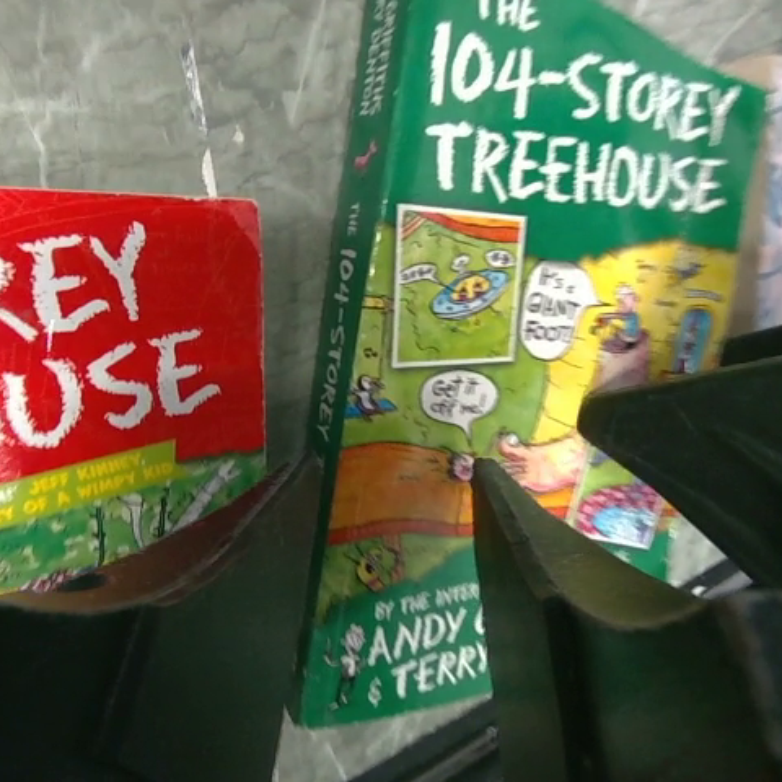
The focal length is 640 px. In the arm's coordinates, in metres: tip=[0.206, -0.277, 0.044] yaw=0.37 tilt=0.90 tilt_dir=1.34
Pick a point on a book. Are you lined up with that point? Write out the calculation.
Book: pixel (548, 166)
Going straight down, the gripper lands at: (373, 462)
Error right in the picture: about 0.050 m
Error up in the picture: about 0.073 m
Picture right, in the arm's axes = (cos(yaw), sin(yaw)) = (cos(0.37), sin(0.37)) = (0.932, 0.362)
Picture up, in the arm's axes = (-sin(yaw), cos(yaw)) = (-0.362, 0.932)
Move = error right * picture right + error up * picture up = 0.050 * (0.932, 0.362) + 0.073 * (-0.362, 0.932) = (0.020, 0.086) m
Goal = tip + move = (0.206, -0.277) + (0.020, 0.086) = (0.226, -0.191) m
Distance to move = sqrt(0.020^2 + 0.086^2) = 0.088 m
Lined up (within 0.02 m)? 0.088 >= 0.02, so no
